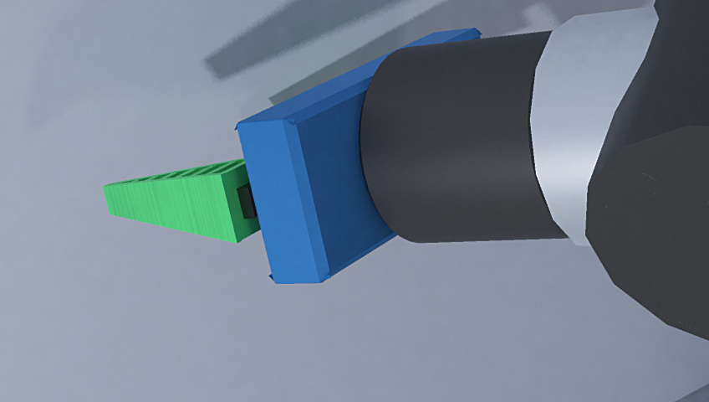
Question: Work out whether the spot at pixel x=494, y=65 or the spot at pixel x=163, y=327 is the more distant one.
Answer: The spot at pixel x=163, y=327

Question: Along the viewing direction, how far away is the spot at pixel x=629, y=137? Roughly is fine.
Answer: Approximately 19 inches

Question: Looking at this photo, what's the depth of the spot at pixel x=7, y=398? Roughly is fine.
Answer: Approximately 30 inches

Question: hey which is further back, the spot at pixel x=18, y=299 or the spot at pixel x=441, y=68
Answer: The spot at pixel x=18, y=299

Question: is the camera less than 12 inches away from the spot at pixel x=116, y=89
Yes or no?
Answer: No

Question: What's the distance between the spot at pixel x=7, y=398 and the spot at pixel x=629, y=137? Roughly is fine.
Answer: Approximately 15 inches

